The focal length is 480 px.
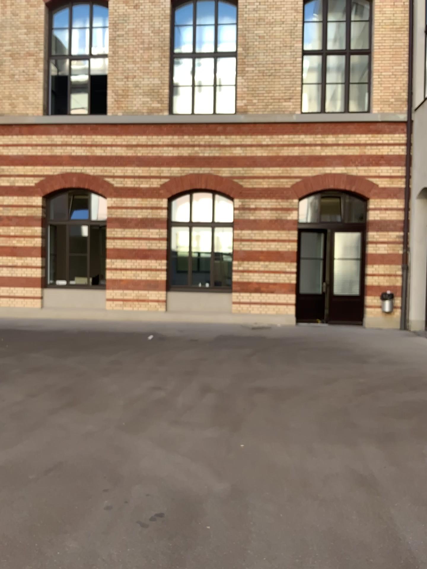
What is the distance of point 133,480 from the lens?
3.16 metres

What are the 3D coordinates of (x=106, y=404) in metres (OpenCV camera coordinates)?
(-1.11, 1.25, 4.90)

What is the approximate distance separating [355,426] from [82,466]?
93.0 inches

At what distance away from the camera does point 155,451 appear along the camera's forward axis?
12.1 ft

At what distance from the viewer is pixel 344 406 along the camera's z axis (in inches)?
189

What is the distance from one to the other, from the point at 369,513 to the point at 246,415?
6.28ft

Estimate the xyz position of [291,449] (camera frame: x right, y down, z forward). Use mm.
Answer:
(602, 1300, 3734)

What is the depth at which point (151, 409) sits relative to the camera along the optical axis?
477cm

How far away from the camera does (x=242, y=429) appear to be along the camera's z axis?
13.8 ft

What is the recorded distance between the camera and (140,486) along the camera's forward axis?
307 centimetres

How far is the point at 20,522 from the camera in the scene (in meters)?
2.61

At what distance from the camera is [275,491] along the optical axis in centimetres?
302

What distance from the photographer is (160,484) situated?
10.2ft

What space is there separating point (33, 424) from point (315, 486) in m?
2.62

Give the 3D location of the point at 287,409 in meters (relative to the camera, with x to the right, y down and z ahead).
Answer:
(0.72, 1.26, 4.76)
